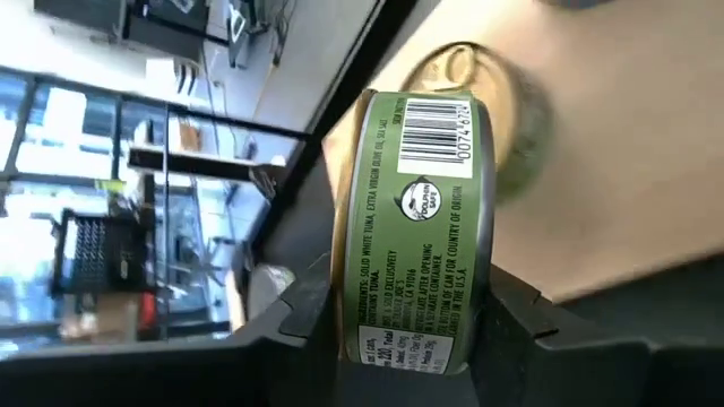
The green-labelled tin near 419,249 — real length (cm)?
About 7.1 cm.
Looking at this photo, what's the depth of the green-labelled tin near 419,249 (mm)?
About 82 mm.
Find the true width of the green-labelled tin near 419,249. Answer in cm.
About 3.2 cm.
